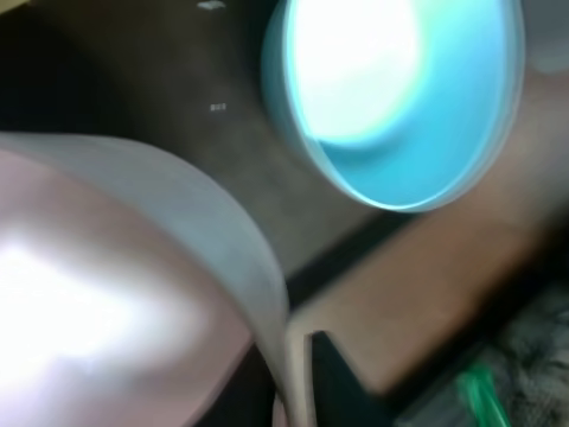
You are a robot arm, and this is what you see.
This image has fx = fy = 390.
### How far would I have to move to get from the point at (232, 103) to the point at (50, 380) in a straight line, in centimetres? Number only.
13.0

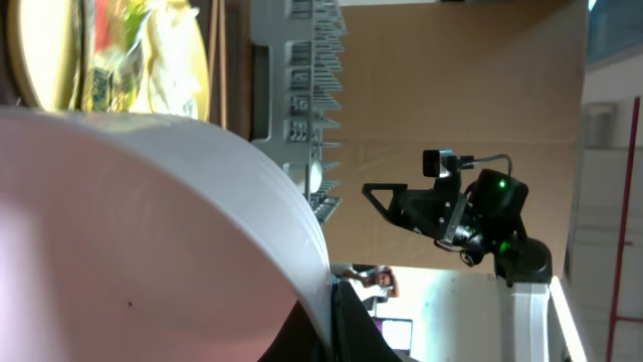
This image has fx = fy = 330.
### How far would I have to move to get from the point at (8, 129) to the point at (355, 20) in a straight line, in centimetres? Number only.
104.9

